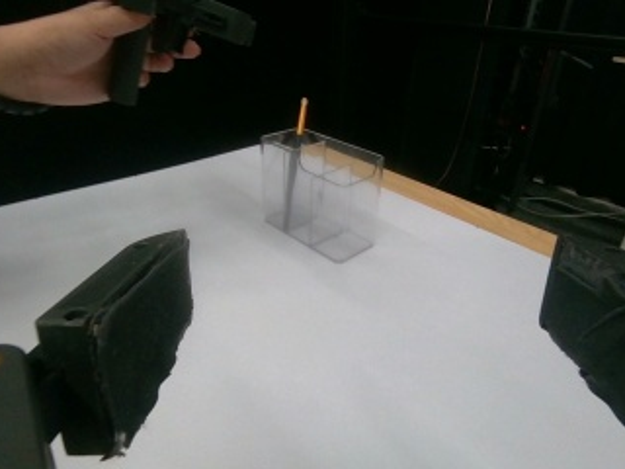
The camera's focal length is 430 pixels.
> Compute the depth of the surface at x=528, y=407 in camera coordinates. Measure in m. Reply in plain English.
It's roughly 0.287 metres from the lens.
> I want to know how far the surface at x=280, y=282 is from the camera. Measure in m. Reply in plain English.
It's about 0.405 metres away.
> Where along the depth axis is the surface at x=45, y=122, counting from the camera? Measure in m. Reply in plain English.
Roughly 0.998 metres.
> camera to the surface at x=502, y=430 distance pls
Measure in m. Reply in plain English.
Approximately 0.271 metres.
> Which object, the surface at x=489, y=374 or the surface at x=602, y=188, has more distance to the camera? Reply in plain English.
It's the surface at x=602, y=188.
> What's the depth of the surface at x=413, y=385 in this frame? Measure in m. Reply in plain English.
Somewhere near 0.302 metres.
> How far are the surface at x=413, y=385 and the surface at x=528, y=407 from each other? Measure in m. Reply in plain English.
Around 0.079 metres, point to point.
